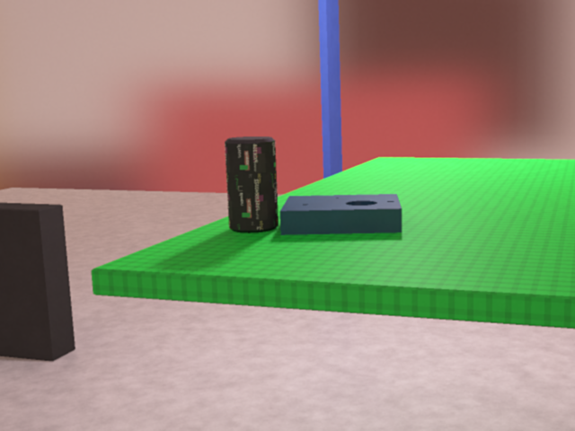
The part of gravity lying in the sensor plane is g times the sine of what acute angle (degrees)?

80

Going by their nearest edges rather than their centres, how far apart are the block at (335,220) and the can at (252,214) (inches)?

0.3

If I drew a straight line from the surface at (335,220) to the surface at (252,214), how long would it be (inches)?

4.3

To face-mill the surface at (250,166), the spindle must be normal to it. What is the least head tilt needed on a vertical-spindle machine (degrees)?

90

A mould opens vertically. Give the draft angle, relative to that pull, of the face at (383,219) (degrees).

0

